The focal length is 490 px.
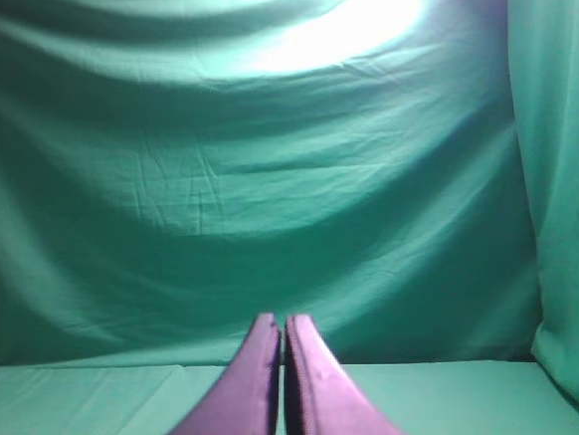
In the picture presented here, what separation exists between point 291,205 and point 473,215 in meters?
0.252

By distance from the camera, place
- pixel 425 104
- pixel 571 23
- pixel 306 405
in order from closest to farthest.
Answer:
pixel 306 405 < pixel 571 23 < pixel 425 104

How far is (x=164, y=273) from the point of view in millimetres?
760

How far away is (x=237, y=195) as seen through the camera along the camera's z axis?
72.1 cm

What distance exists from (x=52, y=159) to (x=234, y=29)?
0.340 metres

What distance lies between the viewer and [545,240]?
634 millimetres

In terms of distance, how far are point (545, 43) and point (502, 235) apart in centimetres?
26.0

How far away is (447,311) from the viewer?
0.708 meters

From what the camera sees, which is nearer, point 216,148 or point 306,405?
point 306,405

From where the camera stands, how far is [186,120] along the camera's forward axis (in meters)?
0.706

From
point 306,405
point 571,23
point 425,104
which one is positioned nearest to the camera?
point 306,405

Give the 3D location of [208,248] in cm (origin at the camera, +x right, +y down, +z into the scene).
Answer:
(-12.3, 4.7, 74.2)

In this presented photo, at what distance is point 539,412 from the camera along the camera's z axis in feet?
1.814

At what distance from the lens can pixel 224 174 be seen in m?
0.718

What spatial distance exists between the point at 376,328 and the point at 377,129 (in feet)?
0.945

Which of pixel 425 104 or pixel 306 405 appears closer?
pixel 306 405

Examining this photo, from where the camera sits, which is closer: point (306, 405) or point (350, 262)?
point (306, 405)

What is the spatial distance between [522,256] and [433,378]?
212mm

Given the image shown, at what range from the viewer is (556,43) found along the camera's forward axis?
53.5 cm

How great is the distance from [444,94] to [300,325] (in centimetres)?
63.5

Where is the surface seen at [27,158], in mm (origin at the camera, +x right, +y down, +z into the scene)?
(-402, -90, 748)

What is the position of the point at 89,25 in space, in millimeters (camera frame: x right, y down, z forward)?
(-282, -270, 681)

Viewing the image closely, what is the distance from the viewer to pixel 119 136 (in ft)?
2.397
